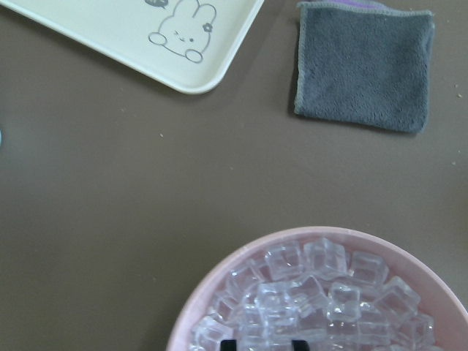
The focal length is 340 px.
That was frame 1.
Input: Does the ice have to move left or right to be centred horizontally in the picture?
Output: left
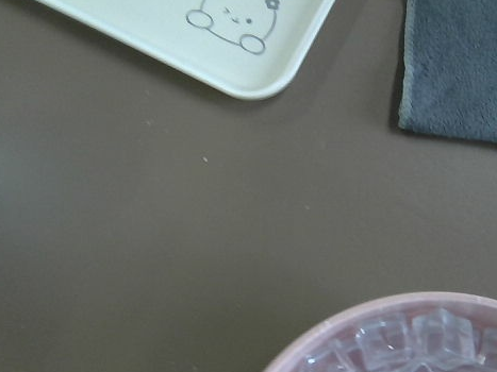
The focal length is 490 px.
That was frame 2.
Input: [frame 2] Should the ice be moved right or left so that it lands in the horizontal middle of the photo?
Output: left
